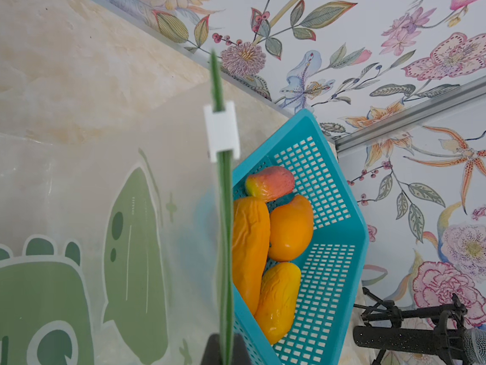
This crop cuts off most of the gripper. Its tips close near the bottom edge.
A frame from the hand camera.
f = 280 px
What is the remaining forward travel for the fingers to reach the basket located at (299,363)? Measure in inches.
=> 7.0in.
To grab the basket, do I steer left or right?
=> Right.
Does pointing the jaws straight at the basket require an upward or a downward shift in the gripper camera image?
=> Down.
